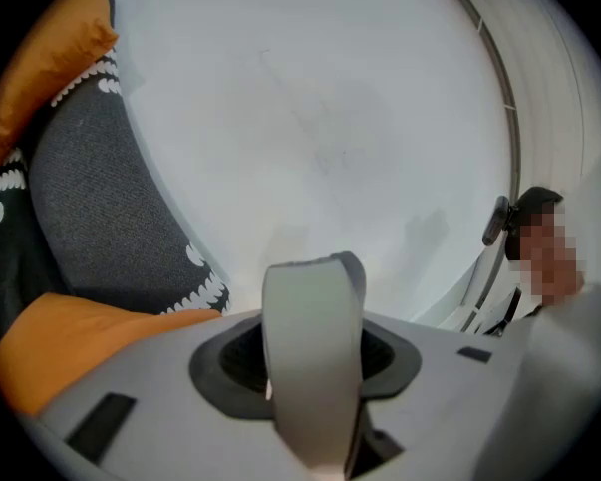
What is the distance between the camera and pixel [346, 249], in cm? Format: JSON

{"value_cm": 24.9}

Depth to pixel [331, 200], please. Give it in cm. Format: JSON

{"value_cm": 21.3}

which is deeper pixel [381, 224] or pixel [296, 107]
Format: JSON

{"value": "pixel [381, 224]"}

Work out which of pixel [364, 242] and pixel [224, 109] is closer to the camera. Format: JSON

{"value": "pixel [224, 109]"}

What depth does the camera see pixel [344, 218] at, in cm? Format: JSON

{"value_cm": 22.7}

